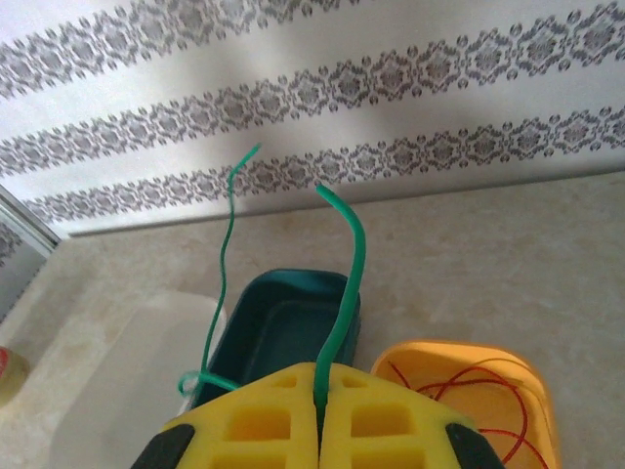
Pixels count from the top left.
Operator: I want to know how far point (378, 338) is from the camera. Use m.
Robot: 0.491 m
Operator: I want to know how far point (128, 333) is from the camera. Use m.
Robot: 0.548 m
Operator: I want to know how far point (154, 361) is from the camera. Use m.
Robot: 0.560 m
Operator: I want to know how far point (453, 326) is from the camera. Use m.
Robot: 0.473 m
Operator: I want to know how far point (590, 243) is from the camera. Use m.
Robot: 0.495 m
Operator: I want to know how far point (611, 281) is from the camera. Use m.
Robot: 0.454 m
